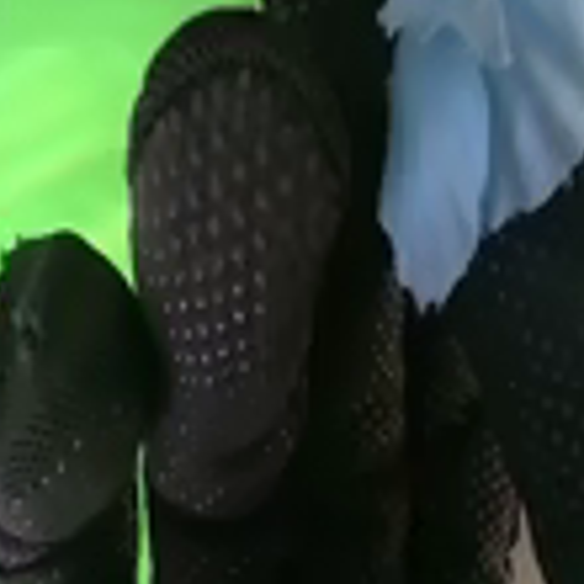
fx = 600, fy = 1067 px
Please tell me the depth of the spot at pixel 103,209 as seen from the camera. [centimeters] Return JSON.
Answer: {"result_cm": 113}
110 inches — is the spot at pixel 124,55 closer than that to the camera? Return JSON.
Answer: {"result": true}
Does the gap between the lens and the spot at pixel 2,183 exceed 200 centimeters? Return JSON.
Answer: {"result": false}
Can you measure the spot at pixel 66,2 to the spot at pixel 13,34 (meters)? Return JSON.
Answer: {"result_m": 0.10}
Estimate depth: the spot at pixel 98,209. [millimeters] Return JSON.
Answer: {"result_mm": 1128}
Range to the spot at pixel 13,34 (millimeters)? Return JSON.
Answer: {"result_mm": 1018}
